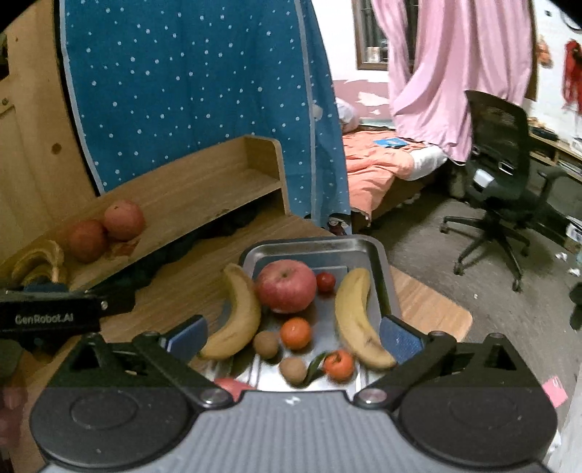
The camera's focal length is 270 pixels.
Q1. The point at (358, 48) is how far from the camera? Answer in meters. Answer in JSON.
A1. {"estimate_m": 2.167}

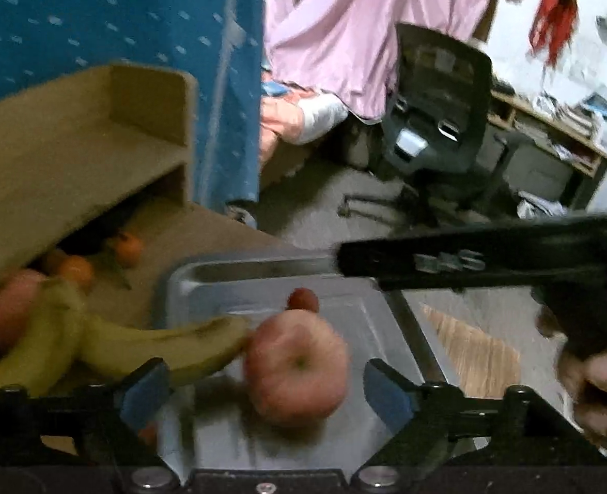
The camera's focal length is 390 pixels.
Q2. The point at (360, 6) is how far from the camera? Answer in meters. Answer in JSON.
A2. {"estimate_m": 1.820}

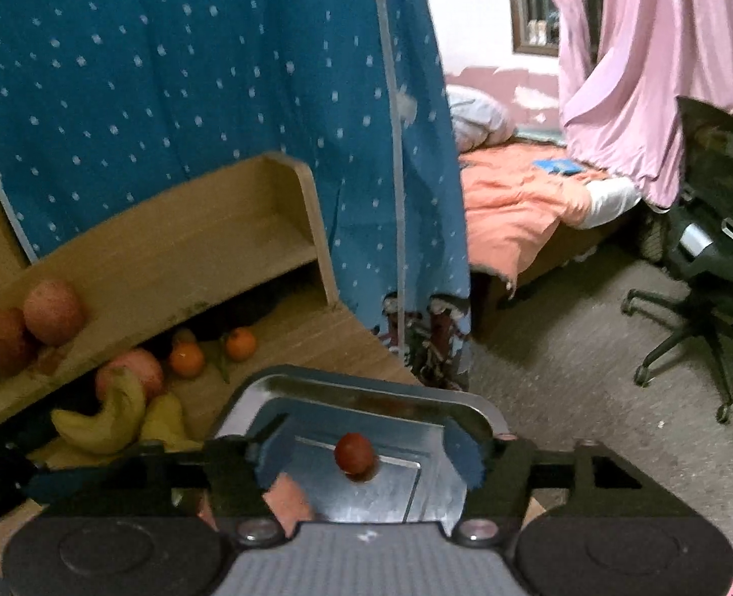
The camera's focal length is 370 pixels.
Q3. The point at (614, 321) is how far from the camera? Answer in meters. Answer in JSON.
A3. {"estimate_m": 1.263}

